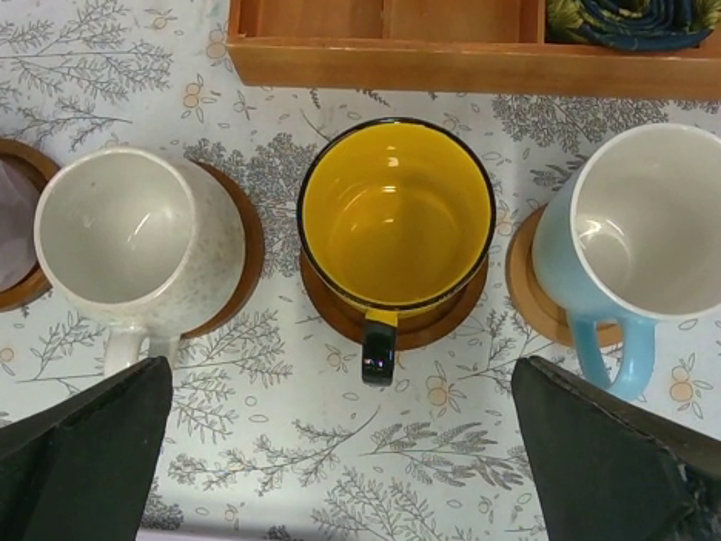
Input: Could you estimate how far the light blue ceramic cup at (x=655, y=236) is from the fingertips of the gripper?
A) 241 mm
B) 530 mm
Output: A)
Input: Could you estimate how far the white cup at (x=139, y=235) is from the fingertips of the gripper?
A) 405 mm
B) 240 mm
Output: B)
Input: Could you estimate how far the round brown wooden coaster at (x=254, y=224) is from the fingertips of the gripper?
A) 110 mm
B) 229 mm
Output: B)
Input: Could you estimate how far the yellow cup at (x=395, y=201) is from the fingertips of the gripper?
A) 218 mm
B) 124 mm
C) 382 mm
Output: A)
